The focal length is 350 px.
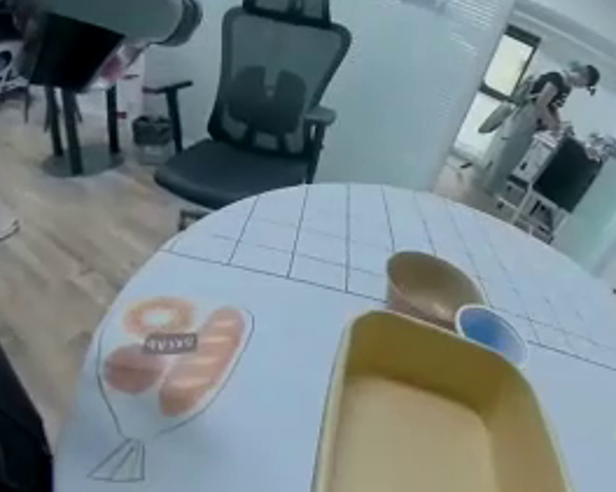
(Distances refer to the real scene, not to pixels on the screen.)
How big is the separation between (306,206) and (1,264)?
157.7 centimetres

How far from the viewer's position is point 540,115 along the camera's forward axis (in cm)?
312.4

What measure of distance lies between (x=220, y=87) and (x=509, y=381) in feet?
5.407

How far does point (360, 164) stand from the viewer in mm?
2008

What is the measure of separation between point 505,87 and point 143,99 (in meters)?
3.716

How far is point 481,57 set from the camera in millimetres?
1509

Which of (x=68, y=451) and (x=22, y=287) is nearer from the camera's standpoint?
(x=68, y=451)

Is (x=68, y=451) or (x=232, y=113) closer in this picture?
(x=68, y=451)

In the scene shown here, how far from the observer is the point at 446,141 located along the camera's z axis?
5.667 ft

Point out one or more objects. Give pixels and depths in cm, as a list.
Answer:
- tray [453, 453]: 13.8 cm

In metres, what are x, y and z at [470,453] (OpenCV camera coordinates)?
(0.081, 0.097, 0.140)

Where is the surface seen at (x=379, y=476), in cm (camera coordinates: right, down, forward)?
(3.1, 9.7, 12.5)

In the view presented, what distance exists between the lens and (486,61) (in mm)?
1505

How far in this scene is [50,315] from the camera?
1.158 meters

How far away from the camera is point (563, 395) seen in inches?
13.32

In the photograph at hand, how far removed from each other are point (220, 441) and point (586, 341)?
21.69 inches

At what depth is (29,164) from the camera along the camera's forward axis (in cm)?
216.0

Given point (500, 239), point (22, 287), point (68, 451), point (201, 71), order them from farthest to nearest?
point (201, 71) > point (22, 287) > point (500, 239) > point (68, 451)
